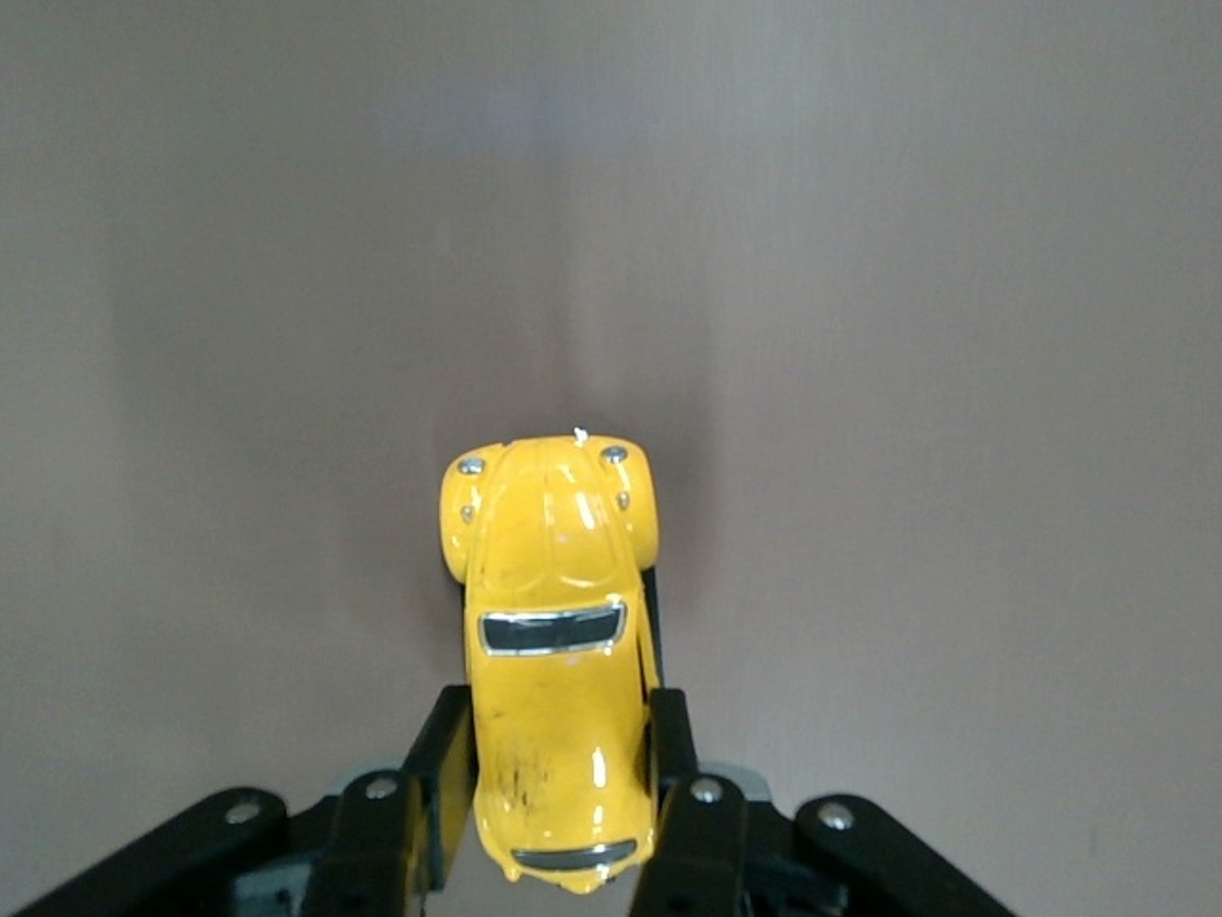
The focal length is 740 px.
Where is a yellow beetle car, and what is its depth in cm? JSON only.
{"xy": [548, 520], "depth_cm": 14.8}
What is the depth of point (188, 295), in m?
0.17
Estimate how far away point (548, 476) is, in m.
0.15
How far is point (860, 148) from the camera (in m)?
0.17
